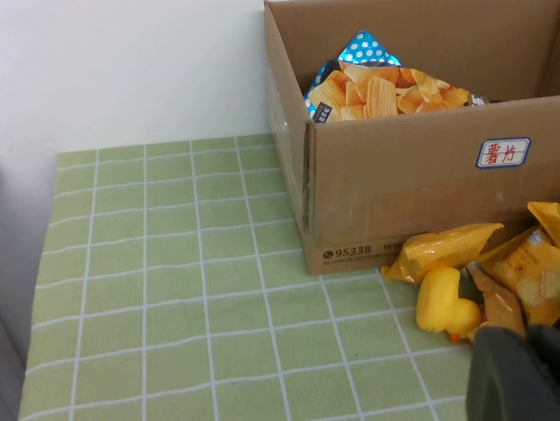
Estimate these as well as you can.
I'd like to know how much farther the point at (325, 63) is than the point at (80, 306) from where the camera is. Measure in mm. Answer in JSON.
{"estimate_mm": 104}
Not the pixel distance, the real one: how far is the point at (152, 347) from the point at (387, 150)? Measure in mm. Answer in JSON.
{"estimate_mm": 226}
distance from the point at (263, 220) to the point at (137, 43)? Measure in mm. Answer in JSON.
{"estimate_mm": 210}
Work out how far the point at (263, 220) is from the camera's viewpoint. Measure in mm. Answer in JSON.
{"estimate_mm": 554}
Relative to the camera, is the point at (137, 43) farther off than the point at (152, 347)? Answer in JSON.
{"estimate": true}
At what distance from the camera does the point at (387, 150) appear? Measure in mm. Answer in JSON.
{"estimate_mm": 412}
